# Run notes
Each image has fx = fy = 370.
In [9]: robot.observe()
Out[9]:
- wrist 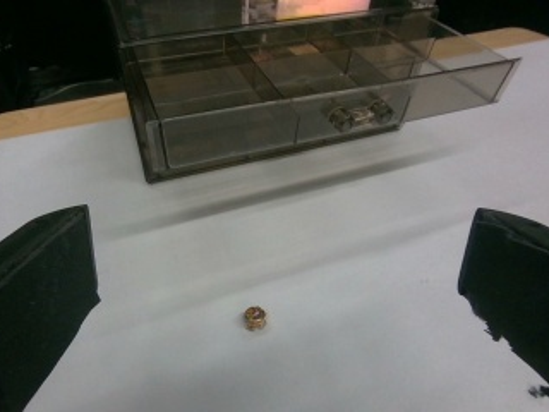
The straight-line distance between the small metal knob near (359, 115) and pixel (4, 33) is 72.4 in.
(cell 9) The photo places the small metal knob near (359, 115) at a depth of 8.2 in.
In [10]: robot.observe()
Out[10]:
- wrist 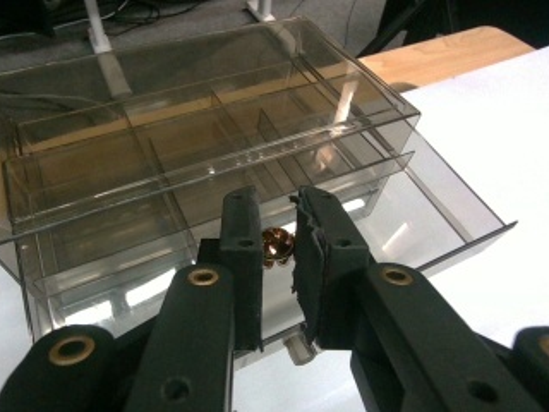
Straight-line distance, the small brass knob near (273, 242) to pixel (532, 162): 14.3 in.
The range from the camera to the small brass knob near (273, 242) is 4.4 in.
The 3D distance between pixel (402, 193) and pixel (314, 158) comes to 5.8 in.
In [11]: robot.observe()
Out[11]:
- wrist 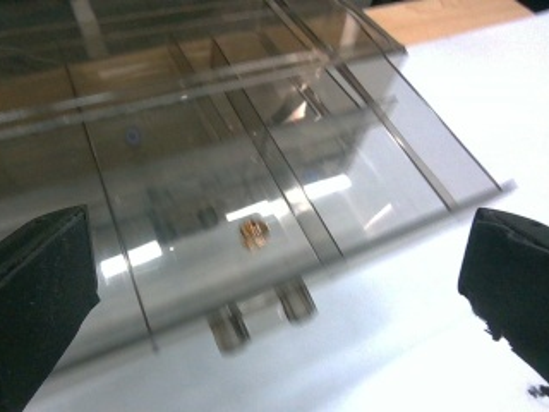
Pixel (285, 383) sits 7.5 in from the camera.
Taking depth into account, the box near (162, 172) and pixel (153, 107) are 1.0 in apart.
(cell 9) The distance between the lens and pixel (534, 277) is 2.9 in.
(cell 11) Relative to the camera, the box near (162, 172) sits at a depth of 5.9 in.
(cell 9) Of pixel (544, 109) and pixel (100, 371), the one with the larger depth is pixel (544, 109).
